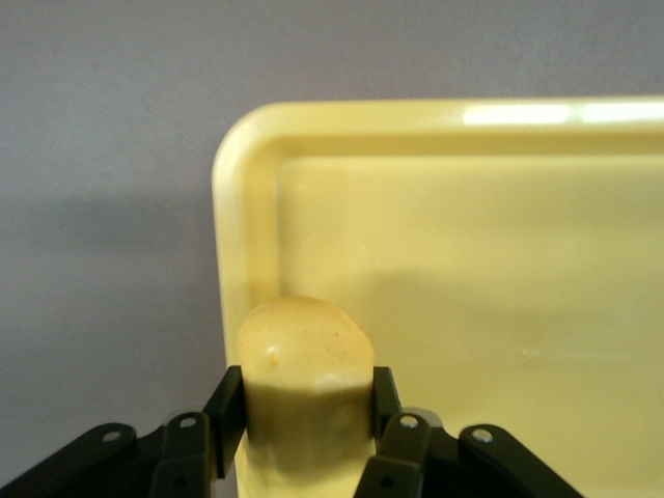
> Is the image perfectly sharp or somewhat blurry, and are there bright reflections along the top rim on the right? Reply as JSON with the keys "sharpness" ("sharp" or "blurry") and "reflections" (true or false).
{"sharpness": "blurry", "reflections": true}
> Calculate the distance from the potato at (x=305, y=386) to the spot at pixel (x=236, y=109). Roughly is fine. Spell it out.
fifteen centimetres
> Check: the potato at (x=305, y=386) nearer than 6 centimetres to camera? (yes/no)
no
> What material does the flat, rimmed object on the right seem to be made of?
It seems to be made of smooth, glossy plastic.
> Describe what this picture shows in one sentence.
A black two-fingered gripper holds a rounded, pale yellow object that looks like a potato over the edge of a yellow tray on a plain grey surface.
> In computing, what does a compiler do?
A compiler translates source code written in a programming language into another form, often machine code that a computer can run.
